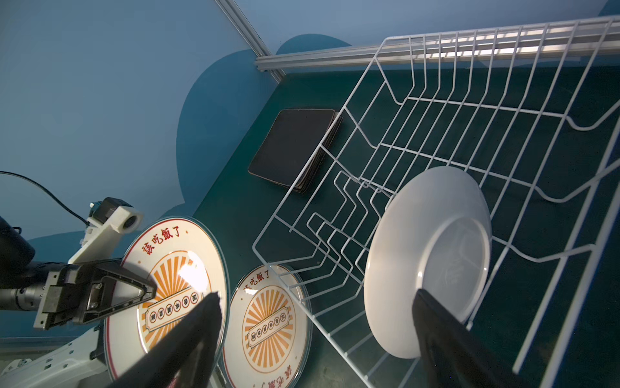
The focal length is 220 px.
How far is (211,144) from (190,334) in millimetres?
774

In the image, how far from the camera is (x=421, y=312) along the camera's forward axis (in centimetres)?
8.7

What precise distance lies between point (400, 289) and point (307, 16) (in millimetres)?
624

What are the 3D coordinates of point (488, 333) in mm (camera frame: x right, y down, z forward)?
(212, 175, 261)

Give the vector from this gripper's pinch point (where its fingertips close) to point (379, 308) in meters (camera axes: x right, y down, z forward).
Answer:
(0.060, 0.056, 0.094)

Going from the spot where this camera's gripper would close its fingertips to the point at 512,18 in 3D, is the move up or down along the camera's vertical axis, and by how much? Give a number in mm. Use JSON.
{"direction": "up", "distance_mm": 286}

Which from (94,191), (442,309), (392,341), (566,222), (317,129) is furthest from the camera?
(94,191)

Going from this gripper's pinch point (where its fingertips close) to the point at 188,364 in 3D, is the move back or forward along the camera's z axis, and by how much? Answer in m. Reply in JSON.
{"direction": "back", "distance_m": 0.019}

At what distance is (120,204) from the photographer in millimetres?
299

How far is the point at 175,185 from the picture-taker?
71.9 centimetres

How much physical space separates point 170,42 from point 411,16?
0.633 meters

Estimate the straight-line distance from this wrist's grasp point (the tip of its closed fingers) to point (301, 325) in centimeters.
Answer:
32.6

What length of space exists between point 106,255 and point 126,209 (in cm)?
6.1

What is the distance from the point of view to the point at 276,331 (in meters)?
0.385

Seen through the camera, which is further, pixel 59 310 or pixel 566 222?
pixel 566 222

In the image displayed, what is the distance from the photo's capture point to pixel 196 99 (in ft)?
2.284

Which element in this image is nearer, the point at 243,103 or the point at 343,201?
the point at 343,201

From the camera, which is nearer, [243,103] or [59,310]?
[59,310]

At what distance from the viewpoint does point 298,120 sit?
574mm

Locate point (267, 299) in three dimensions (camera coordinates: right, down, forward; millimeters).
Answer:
(-85, 221, 420)

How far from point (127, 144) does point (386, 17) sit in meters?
0.728

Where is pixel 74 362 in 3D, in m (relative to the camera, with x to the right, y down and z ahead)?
(-0.402, 0.294, 0.368)

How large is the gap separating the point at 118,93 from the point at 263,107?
1.419ft

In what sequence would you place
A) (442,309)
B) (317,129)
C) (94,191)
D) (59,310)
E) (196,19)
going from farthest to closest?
(196,19) → (94,191) → (317,129) → (59,310) → (442,309)

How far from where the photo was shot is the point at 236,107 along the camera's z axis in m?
0.792

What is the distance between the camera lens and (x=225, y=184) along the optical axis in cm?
70.6

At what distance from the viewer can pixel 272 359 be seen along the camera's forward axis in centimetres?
36.6
